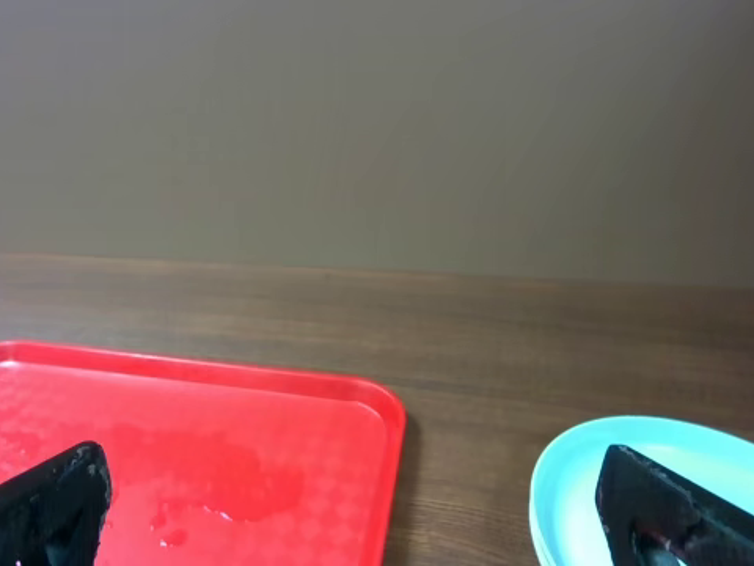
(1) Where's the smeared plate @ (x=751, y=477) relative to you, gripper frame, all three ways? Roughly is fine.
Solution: Right 0.24 m, down 0.16 m, forward 0.16 m.
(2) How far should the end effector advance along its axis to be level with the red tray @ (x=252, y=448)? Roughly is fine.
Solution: 0.21 m.
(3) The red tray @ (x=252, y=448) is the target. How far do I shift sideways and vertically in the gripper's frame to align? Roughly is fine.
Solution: Left 0.07 m, down 0.19 m.
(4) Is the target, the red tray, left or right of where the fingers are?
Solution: Left.
